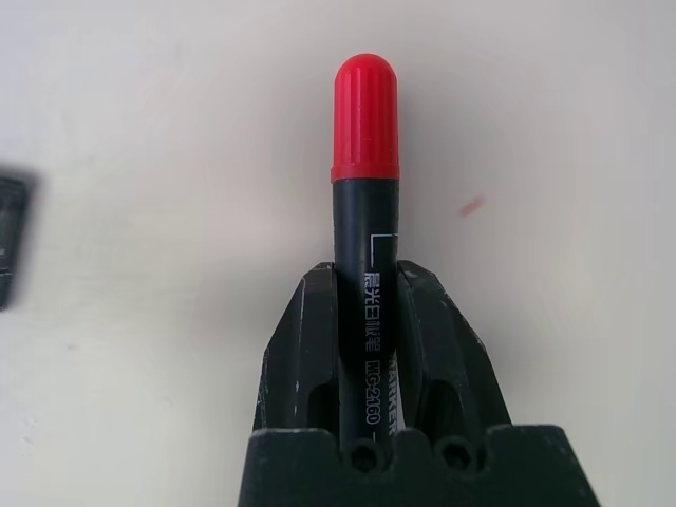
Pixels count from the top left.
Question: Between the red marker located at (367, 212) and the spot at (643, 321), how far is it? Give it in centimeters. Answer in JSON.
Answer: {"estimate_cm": 13.9}

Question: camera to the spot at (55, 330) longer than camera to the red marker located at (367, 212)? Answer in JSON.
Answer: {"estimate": true}

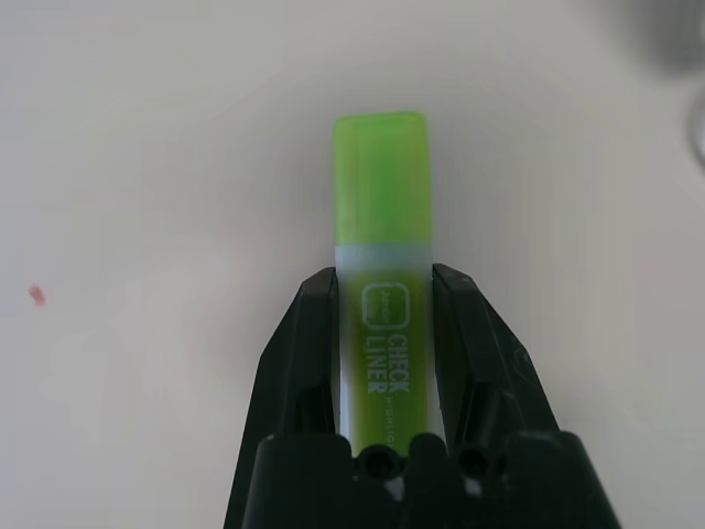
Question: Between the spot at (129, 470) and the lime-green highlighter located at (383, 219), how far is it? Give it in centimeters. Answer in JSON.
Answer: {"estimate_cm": 12.9}

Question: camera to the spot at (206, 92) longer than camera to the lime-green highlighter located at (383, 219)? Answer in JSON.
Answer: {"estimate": true}

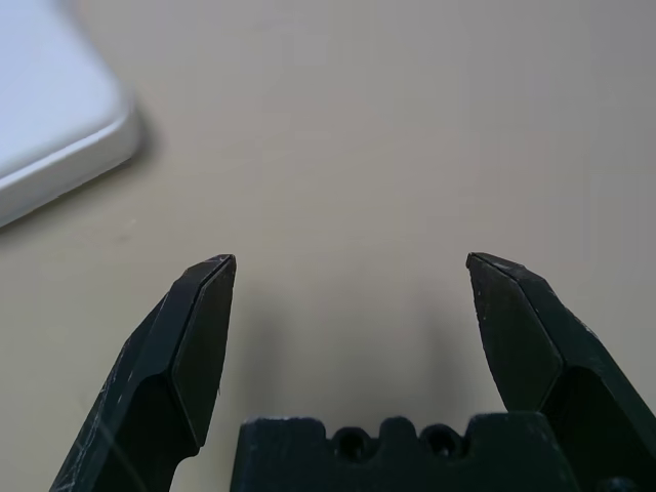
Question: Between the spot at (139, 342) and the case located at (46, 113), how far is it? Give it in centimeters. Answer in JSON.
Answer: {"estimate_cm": 14.3}

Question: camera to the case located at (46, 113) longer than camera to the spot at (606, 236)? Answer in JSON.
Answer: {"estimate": false}

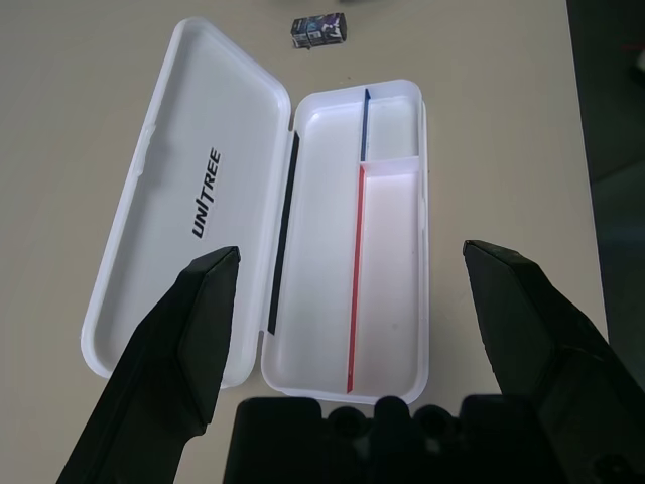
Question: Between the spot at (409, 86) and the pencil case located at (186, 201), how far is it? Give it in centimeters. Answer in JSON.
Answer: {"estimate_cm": 16.7}

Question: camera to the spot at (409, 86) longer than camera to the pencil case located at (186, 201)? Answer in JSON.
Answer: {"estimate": true}

